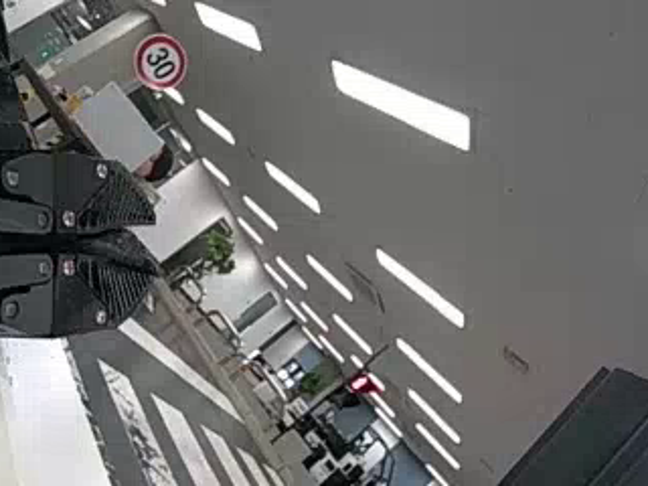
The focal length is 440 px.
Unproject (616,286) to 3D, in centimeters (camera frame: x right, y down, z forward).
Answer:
(165.4, 24.7, 260.7)

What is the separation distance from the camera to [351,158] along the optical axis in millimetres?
4192

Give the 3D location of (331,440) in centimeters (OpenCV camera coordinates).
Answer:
(11.8, 379.1, 845.7)

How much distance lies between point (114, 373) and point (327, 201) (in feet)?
10.054

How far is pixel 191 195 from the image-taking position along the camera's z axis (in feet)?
27.085

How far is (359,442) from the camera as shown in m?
8.655

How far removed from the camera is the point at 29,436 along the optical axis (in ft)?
1.466

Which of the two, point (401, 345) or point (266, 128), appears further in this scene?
point (401, 345)

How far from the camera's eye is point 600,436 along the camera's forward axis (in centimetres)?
141.6

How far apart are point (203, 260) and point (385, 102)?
234.85 inches

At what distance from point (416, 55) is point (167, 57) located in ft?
7.438

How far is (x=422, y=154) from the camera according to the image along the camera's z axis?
3278 mm

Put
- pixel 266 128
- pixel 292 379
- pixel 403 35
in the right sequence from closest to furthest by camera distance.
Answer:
pixel 403 35 < pixel 266 128 < pixel 292 379

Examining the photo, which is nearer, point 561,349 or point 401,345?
point 561,349

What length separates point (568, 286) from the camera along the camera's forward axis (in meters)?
2.950

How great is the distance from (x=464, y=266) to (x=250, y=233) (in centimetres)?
549.1

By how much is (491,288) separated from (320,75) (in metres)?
2.257

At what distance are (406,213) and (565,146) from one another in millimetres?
1848

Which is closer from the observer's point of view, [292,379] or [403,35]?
[403,35]

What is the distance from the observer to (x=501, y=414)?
5.395 meters

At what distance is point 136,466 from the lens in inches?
97.66

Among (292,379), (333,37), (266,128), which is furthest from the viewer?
(292,379)

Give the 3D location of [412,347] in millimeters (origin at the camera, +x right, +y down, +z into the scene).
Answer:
(1268, 1524, 6534)
